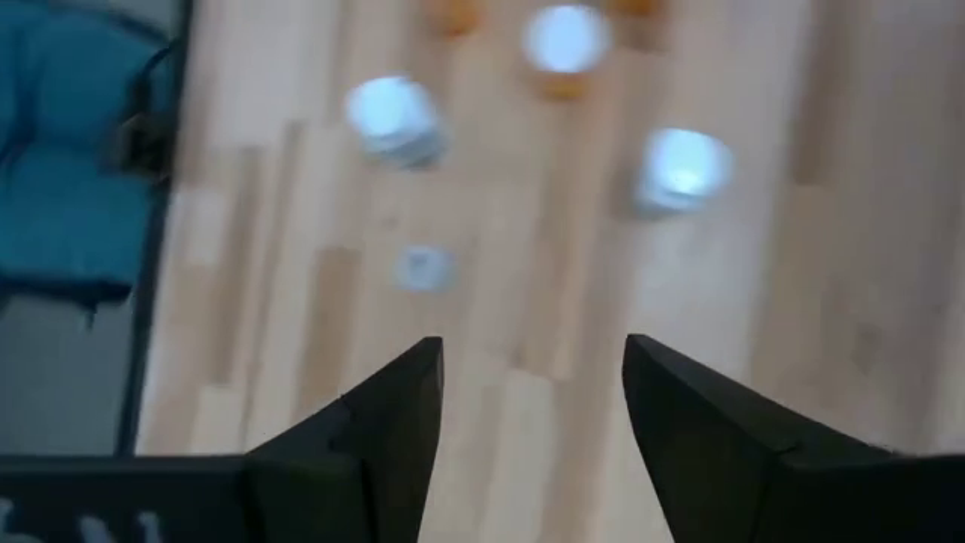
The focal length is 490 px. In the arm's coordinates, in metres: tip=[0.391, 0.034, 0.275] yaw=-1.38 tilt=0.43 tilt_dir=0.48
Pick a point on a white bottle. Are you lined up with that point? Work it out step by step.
White bottle: at (394, 118)
Where the gripper would land: (545, 321)
Error right in the picture ≈ -0.095 m
Error up in the picture ≈ 0.132 m
Picture right, in the arm's axes = (cos(yaw), sin(yaw)) = (cos(-1.38), sin(-1.38)) = (0.190, -0.982)
Picture up, in the arm's axes = (-sin(yaw), cos(yaw)) = (0.982, 0.190)
Move = error right * picture right + error up * picture up = -0.095 * (0.190, -0.982) + 0.132 * (0.982, 0.190) = (0.112, 0.118) m
Goal = tip + move = (0.391, 0.034) + (0.112, 0.118) = (0.503, 0.152) m
Distance to move = sqrt(0.112^2 + 0.118^2) = 0.163 m
Lined up (within 0.02 m)? 0.163 >= 0.02, so no
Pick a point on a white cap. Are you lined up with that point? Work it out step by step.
White cap: at (567, 32)
Where the gripper would land: (545, 321)
Error right in the picture ≈ 0.016 m
Error up in the picture ≈ 0.189 m
Picture right, in the arm's axes = (cos(yaw), sin(yaw)) = (cos(-1.38), sin(-1.38)) = (0.190, -0.982)
Picture up, in the arm's axes = (-sin(yaw), cos(yaw)) = (0.982, 0.190)
Move = error right * picture right + error up * picture up = 0.016 * (0.190, -0.982) + 0.189 * (0.982, 0.190) = (0.189, 0.020) m
Goal = tip + move = (0.391, 0.034) + (0.189, 0.020) = (0.580, 0.054) m
Distance to move = sqrt(0.189^2 + 0.020^2) = 0.190 m
Lined up (within 0.02 m)? 0.190 >= 0.02, so no
